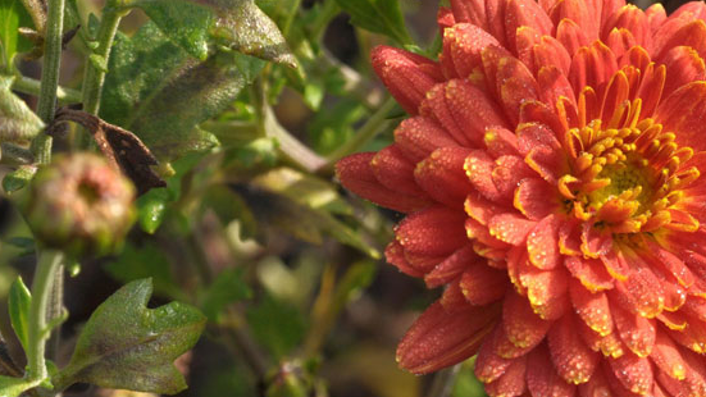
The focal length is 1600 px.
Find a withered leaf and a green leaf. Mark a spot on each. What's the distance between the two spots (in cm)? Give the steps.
Withered leaf: at (118, 149), depth ≈ 19.0 cm
Green leaf: at (133, 343), depth ≈ 19.7 cm
Difference in the image plane ≈ 2.4 cm
Depth difference = 19.7 - 19.0 = 0.7 cm
Distance = √(difference in the image plane² + depth difference²) = √(2.4² + 0.7²) = 2.5 cm
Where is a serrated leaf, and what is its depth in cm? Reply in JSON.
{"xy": [171, 91], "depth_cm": 20.0}
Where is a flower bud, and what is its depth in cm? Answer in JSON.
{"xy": [80, 205], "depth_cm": 16.4}
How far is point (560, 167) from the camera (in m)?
0.200
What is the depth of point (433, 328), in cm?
19.1
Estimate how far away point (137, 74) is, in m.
0.202
